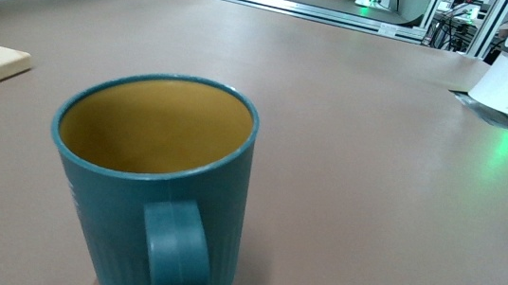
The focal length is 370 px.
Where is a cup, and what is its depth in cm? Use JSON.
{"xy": [154, 148], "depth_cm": 18.3}
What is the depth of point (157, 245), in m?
0.106
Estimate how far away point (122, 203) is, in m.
0.119
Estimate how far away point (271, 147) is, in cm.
36.5
